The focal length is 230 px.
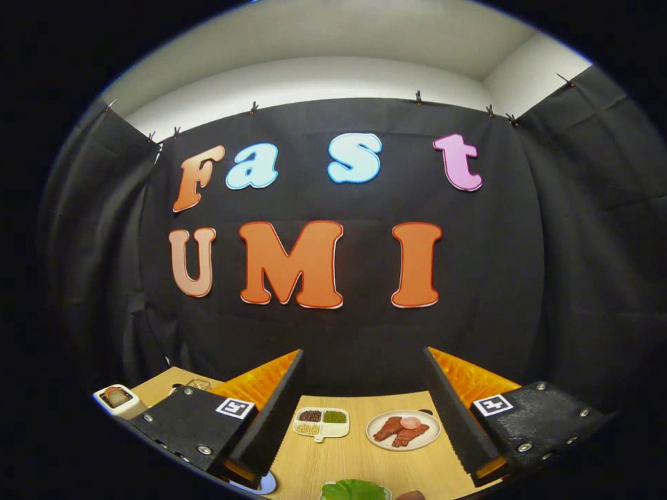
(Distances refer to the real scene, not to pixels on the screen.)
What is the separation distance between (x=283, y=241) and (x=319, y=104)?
73.6cm

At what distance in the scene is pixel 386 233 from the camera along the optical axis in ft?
2.344

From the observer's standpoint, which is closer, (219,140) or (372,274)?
(372,274)

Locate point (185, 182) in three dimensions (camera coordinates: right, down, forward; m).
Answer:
(-0.711, -0.368, 0.868)

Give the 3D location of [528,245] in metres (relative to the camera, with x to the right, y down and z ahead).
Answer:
(0.740, -0.030, 0.640)

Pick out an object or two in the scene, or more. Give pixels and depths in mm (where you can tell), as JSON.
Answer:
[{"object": "leafy greens", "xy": [353, 490]}, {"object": "white toaster", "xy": [118, 399]}, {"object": "white divided dish", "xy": [322, 423], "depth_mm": 464}, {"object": "wooden table", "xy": [359, 458]}, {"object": "white plate", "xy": [403, 430]}]

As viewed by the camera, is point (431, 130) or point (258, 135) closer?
point (431, 130)

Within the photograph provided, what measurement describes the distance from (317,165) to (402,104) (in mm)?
540

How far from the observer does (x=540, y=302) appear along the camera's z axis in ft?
1.970

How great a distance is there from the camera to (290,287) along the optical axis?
73.7cm

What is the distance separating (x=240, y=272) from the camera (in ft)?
2.569

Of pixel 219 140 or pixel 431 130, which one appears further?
pixel 219 140

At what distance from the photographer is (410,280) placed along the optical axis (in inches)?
27.02

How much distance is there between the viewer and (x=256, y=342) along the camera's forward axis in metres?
0.760

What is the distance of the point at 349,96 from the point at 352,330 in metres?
1.204

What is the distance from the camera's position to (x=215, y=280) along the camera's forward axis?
31.61 inches

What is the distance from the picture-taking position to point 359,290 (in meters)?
0.707

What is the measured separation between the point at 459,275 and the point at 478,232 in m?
0.192
